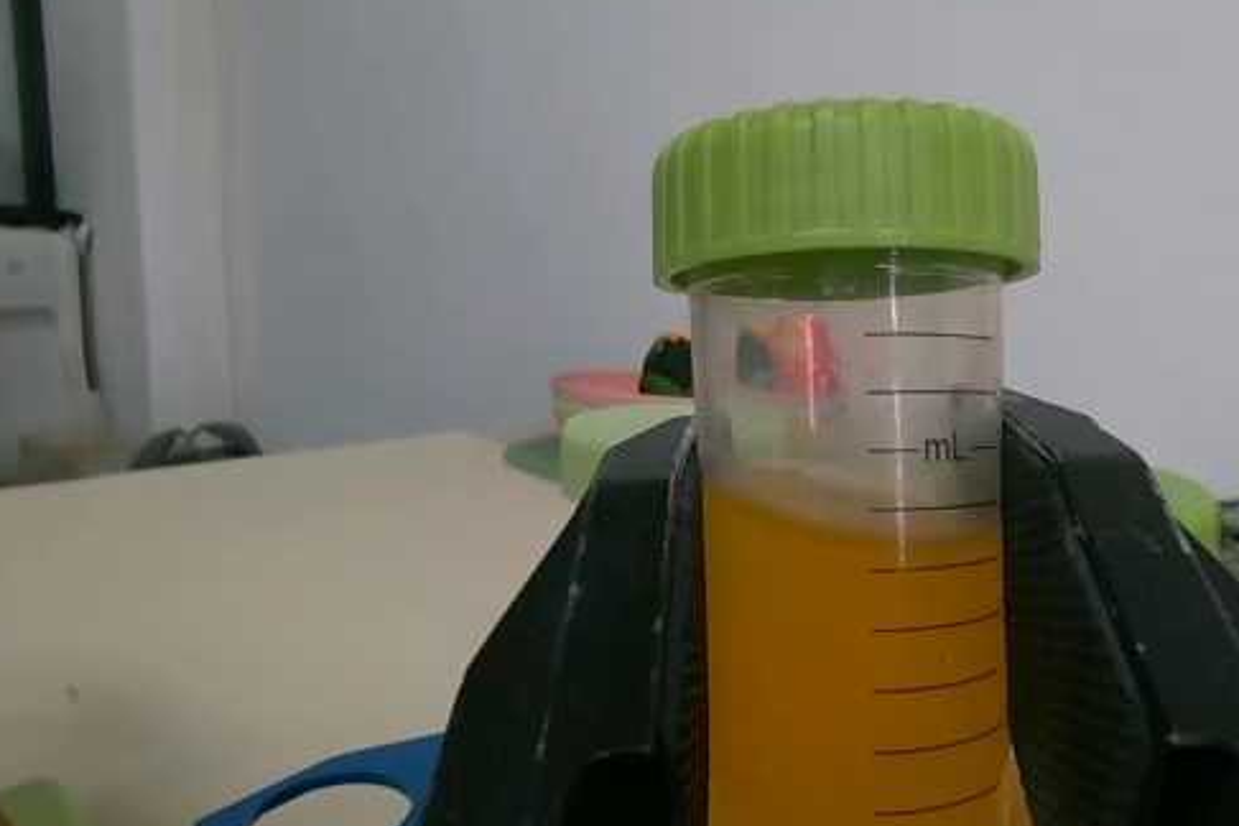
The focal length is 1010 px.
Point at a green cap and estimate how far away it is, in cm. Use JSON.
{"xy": [811, 174], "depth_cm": 7.6}
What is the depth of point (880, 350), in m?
0.08
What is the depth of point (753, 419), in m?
0.08
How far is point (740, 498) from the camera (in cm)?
8.3
